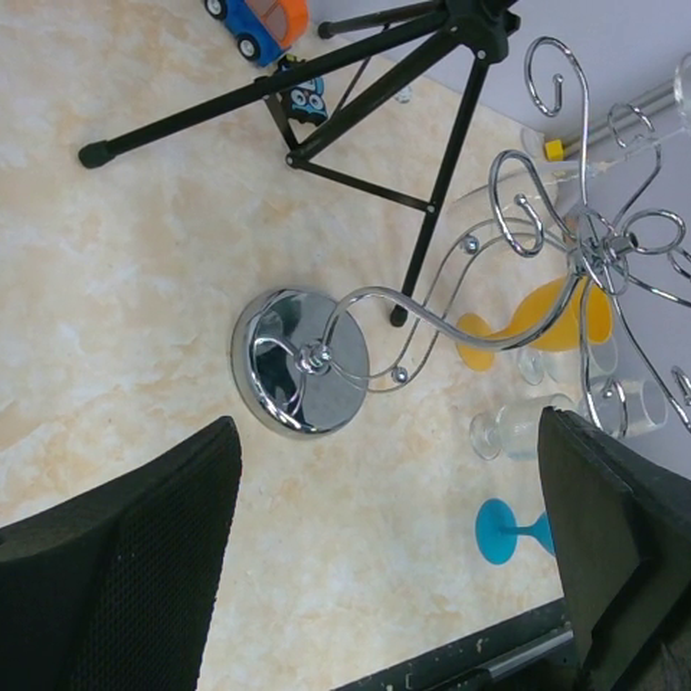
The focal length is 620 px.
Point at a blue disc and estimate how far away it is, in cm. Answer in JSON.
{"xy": [495, 517], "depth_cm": 73.2}
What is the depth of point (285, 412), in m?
0.555
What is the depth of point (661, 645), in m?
0.082
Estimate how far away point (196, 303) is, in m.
0.541
